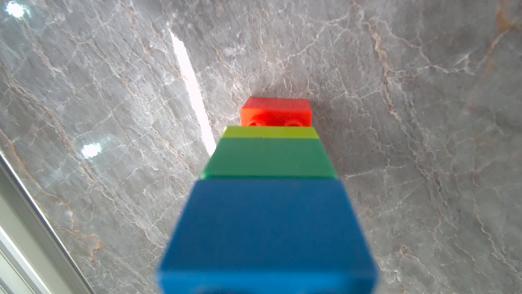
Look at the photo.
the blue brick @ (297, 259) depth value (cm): 3.9
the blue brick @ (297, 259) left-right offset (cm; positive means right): +0.6
